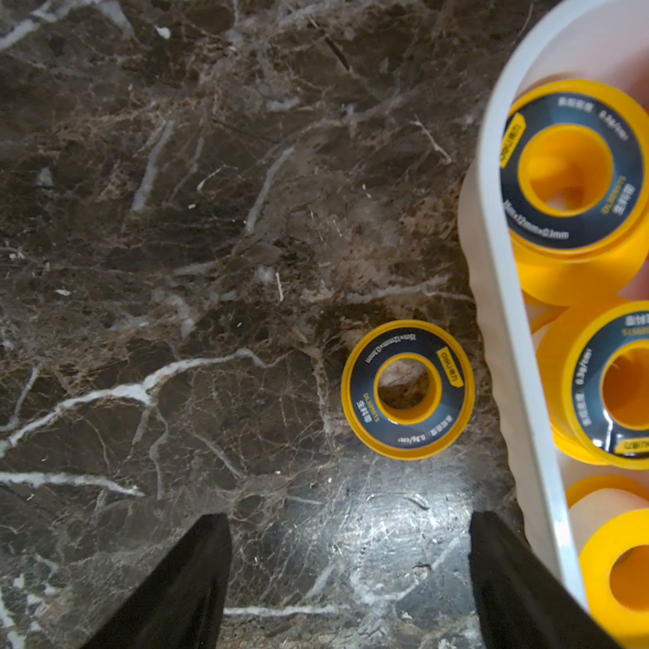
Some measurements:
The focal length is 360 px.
<question>To start with the leftmost of the two items in the image, which should the arm pick up, the yellow spool at [630, 361] or the sealing tape spool at [410, 434]? Answer in JSON.</question>
<answer>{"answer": "the sealing tape spool"}</answer>
<question>Which of the gripper's sides, right or left, faces the yellow spool at [630, 361] from the wrist camera's view? Answer in JSON.</question>
<answer>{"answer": "right"}</answer>
